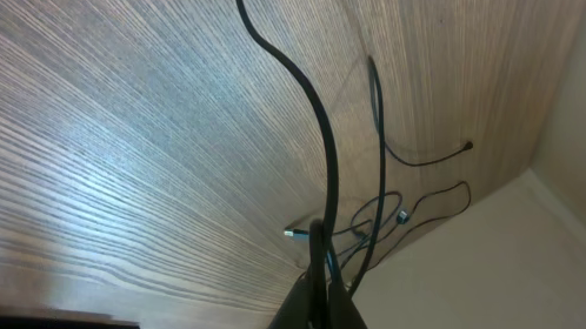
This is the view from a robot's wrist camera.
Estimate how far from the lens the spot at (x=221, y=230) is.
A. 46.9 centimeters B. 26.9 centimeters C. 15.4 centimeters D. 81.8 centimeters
A
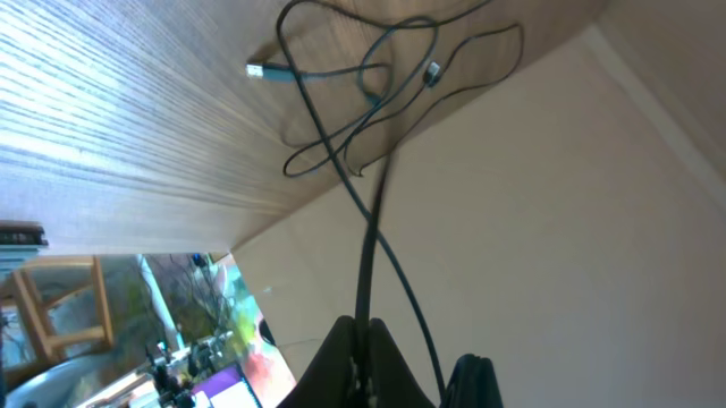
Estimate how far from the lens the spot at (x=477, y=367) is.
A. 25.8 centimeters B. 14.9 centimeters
B
